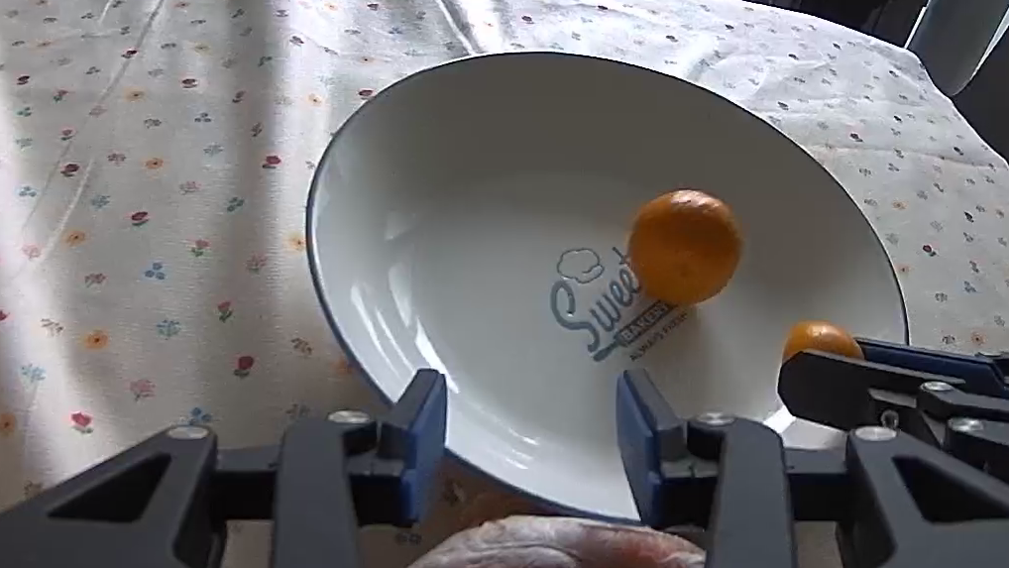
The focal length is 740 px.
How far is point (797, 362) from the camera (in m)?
0.197
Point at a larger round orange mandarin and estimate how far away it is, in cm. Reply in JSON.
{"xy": [686, 246], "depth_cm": 24.6}
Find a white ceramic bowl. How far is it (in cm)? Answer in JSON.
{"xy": [387, 234], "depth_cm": 24.5}
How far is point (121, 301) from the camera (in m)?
0.220
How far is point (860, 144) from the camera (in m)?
0.391
